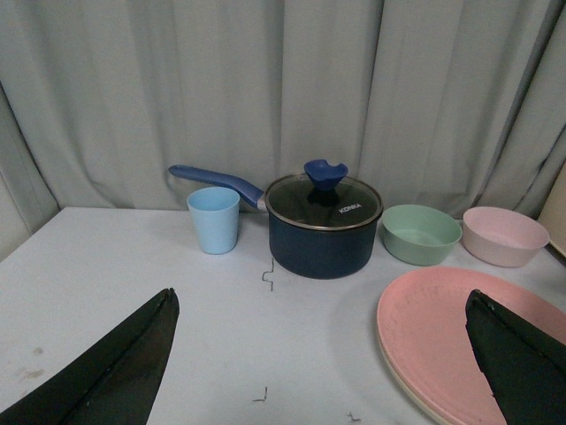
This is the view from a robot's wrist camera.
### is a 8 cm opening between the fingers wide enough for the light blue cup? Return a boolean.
True

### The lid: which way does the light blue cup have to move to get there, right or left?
right

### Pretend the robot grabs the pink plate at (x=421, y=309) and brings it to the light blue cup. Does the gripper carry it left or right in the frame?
left

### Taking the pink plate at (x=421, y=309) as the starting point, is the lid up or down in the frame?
up

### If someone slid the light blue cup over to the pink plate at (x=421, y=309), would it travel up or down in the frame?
down

